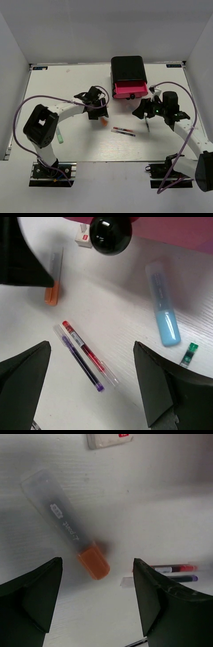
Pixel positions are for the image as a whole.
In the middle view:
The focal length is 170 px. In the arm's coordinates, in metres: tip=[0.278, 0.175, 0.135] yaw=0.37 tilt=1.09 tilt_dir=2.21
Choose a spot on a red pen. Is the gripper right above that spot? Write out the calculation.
Red pen: at (88, 352)
Spot straight below the gripper: (132, 347)
Error right in the image ≈ -0.073 m
Error up in the image ≈ -0.008 m
Image right, in the arm's axes = (cos(yaw), sin(yaw)) = (cos(0.37), sin(0.37)) = (0.932, 0.362)
Image up, in the arm's axes = (-sin(yaw), cos(yaw)) = (-0.362, 0.932)
Move = error right × image right + error up × image up = -0.073 × (0.932, 0.362) + (-0.008) × (-0.362, 0.932) = (-0.065, -0.034) m
New position = tip + move = (0.278, 0.175) + (-0.065, -0.034) = (0.213, 0.141) m
Length of the move = √((-0.065)² + (-0.034)²) = 0.073 m
Lined up (within 0.02 m)? 0.073 ≥ 0.02, so no
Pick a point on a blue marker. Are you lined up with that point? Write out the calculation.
Blue marker: at (162, 308)
Spot straight below the gripper: (132, 347)
Error right in the image ≈ 0.046 m
Error up in the image ≈ 0.052 m
Image right, in the arm's axes = (cos(yaw), sin(yaw)) = (cos(0.37), sin(0.37)) = (0.932, 0.362)
Image up, in the arm's axes = (-sin(yaw), cos(yaw)) = (-0.362, 0.932)
Move = error right × image right + error up × image up = 0.046 × (0.932, 0.362) + 0.052 × (-0.362, 0.932) = (0.024, 0.065) m
New position = tip + move = (0.278, 0.175) + (0.024, 0.065) = (0.302, 0.240) m
Length of the move = √(0.024² + 0.065²) = 0.069 m
Lined up (within 0.02 m)? 0.069 ≥ 0.02, so no
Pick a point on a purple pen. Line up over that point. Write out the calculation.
Purple pen: at (79, 359)
Spot straight below the gripper: (132, 347)
Error right in the image ≈ -0.090 m
Error up in the image ≈ -0.020 m
Image right, in the arm's axes = (cos(yaw), sin(yaw)) = (cos(0.37), sin(0.37)) = (0.932, 0.362)
Image up, in the arm's axes = (-sin(yaw), cos(yaw)) = (-0.362, 0.932)
Move = error right × image right + error up × image up = -0.090 × (0.932, 0.362) + (-0.020) × (-0.362, 0.932) = (-0.077, -0.051) m
New position = tip + move = (0.278, 0.175) + (-0.077, -0.051) = (0.201, 0.124) m
Length of the move = √((-0.077)² + (-0.051)²) = 0.092 m
Lined up before the move (within 0.02 m)? 0.092 ≥ 0.02, so no
